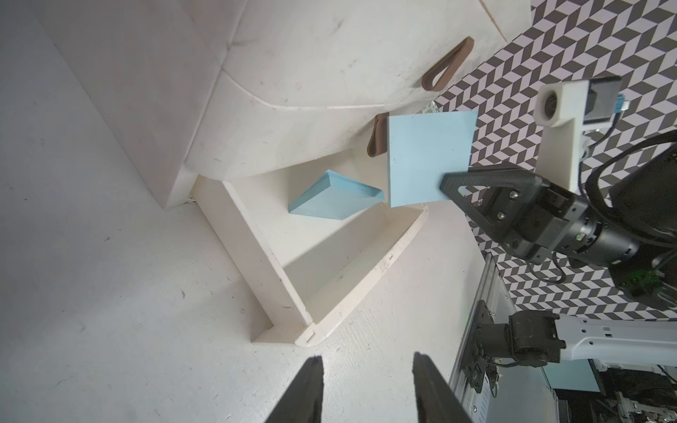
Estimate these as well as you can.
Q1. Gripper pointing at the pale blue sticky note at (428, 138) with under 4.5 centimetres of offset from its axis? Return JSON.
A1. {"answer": false}

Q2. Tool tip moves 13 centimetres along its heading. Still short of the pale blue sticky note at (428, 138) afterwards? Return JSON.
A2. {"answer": true}

